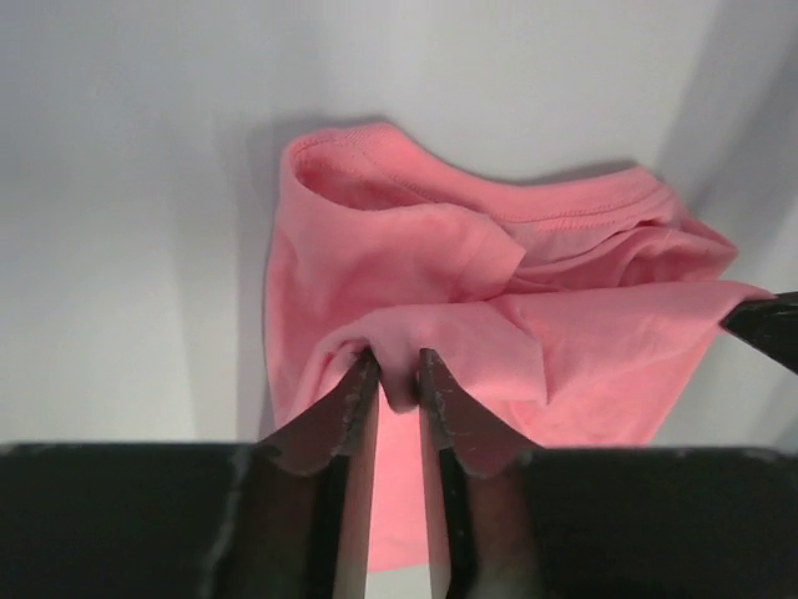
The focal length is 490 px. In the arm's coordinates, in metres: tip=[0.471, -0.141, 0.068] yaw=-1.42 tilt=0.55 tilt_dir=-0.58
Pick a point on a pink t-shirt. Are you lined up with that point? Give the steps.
Pink t-shirt: at (569, 300)
Going straight down, the gripper lands at: (387, 345)
Offset right in the picture ~ 0.096 m
Offset up in the picture ~ -0.018 m (measured parallel to the ground, though from here the point appears above the landing spot)
Picture right, in the arm's axes = (cos(yaw), sin(yaw)) = (cos(-1.42), sin(-1.42)) = (0.150, -0.989)
Picture up, in the arm's axes = (-sin(yaw), cos(yaw)) = (0.989, 0.150)
Move = offset right * picture right + offset up * picture up = 0.096 * (0.150, -0.989) + (-0.018) * (0.989, 0.150) = (-0.003, -0.098) m
New position = tip + move = (0.471, -0.141) + (-0.003, -0.098) = (0.468, -0.239) m
Length of the move = sqrt((-0.003)**2 + (-0.098)**2) = 0.098 m
Lined up (within 0.02 m)? 0.098 >= 0.02, so no
